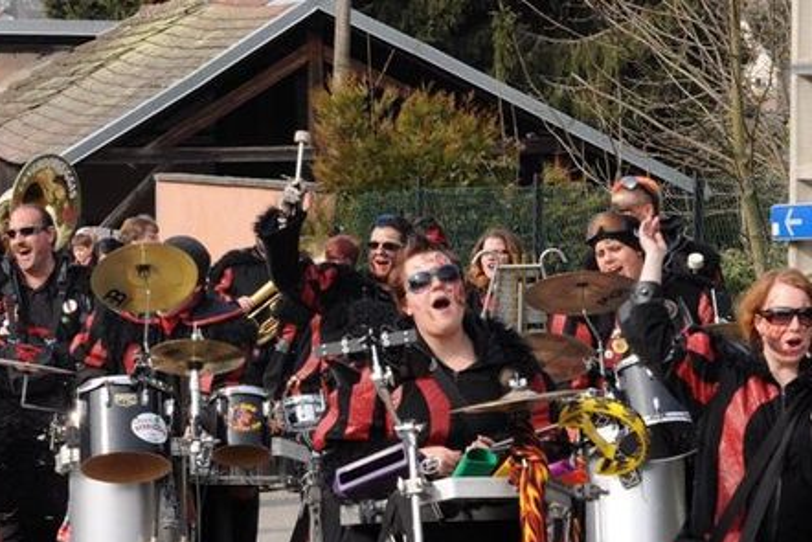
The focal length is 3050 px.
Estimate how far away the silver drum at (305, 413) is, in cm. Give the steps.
Endpoints: (281, 410), (324, 410)
Physical size ~ 14.3 cm
Apparent size = 324 - 281 = 43 px
Distance = focal length * physical size / apparent size = 3050 * 14.3 / 43 = 1014.3 cm
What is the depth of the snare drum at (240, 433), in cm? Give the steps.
Endpoints: (241, 385), (241, 469)
Physical size ~ 29.5 cm
Apparent size = 469 - 385 = 84 px
Distance = focal length * physical size / apparent size = 3050 * 29.5 / 84 = 1071.1 cm
